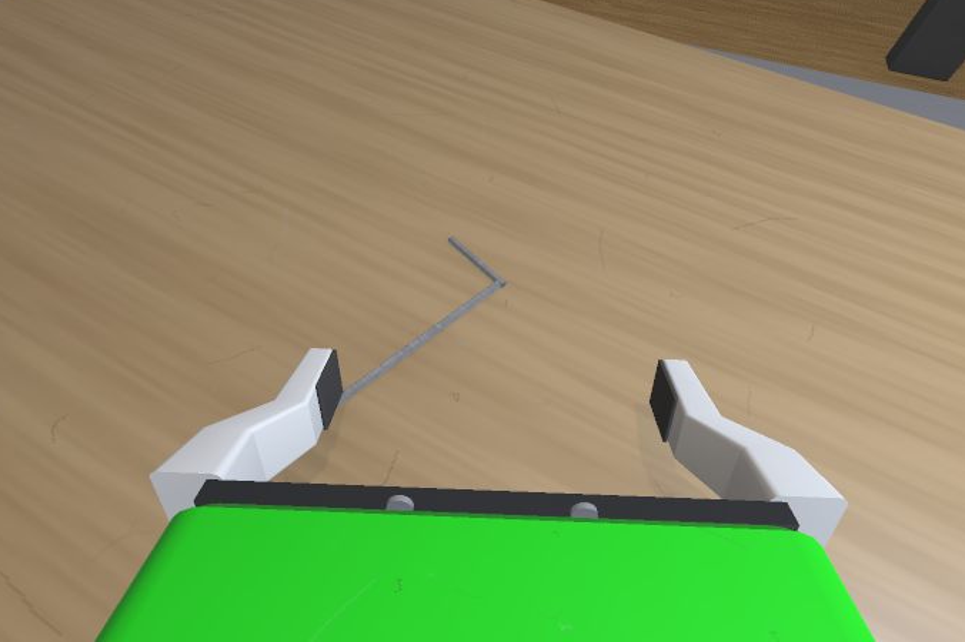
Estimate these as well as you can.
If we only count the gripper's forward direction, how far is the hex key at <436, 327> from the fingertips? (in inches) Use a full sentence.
Along the tool axis, the hex key at <436, 327> sits beyond the tool tip by 1.0 inches.
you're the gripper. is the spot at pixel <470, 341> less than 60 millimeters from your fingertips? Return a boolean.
true
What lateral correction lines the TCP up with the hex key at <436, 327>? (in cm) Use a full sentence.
The horizontal offset in the image from the tool tip to the hex key at <436, 327> is 2.0 centimeters left.
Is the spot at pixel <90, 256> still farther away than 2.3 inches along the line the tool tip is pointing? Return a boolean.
false
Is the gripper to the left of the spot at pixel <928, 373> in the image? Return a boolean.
true
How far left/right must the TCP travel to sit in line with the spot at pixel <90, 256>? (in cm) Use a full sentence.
With respect to the gripper tips, the lateral displacement of the spot at pixel <90, 256> is 14.2 centimeters left.
